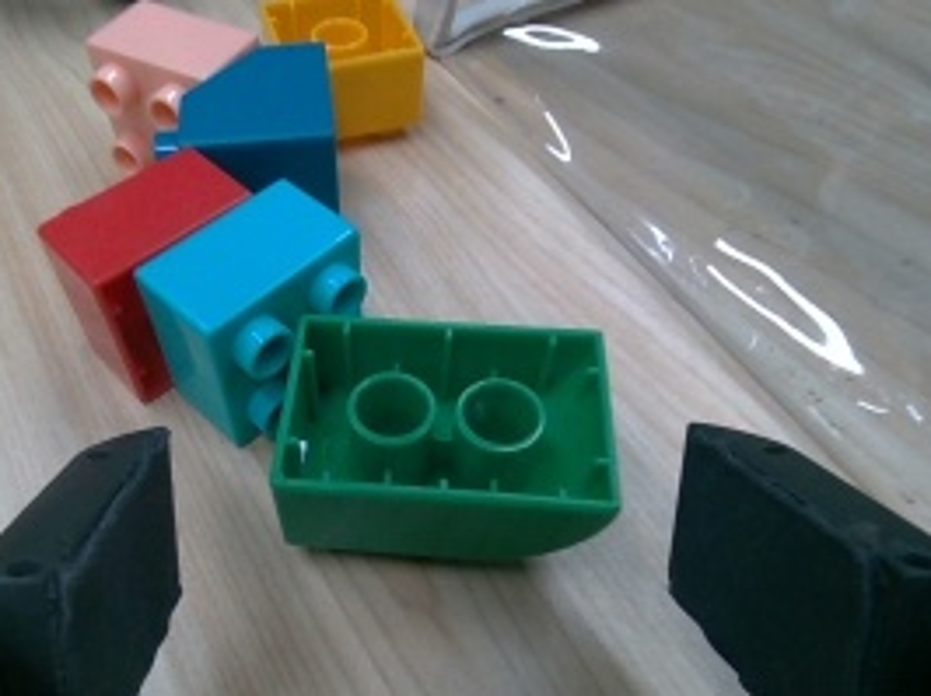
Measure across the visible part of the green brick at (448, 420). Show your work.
Physical size ≈ 3.6 cm
Opposite edges: (440, 556), (454, 322)
Size in pixels = √((454 - 440)² + (556 - 322)²) = 234 px
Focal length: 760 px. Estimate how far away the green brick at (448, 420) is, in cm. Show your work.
Depth = focal length × physical size / size in pixels = 760 × 3.6 / 234 = 11.7 cm
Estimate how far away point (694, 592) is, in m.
0.097
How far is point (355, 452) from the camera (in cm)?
11.3
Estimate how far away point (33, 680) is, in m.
0.064
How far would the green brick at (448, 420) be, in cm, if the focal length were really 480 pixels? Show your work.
Depth = focal length × physical size / size in pixels = 480 × 3.6 / 234 = 7.4 cm
